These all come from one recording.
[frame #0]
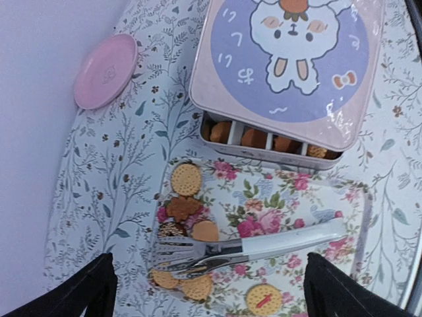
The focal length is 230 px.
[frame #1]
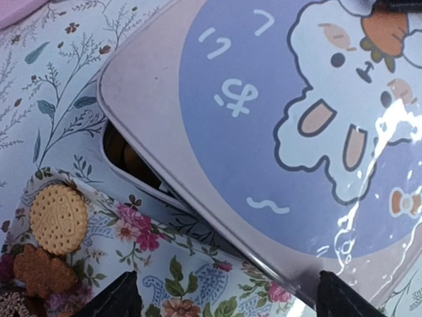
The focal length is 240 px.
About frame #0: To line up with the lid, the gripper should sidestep right.
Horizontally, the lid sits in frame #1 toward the right.
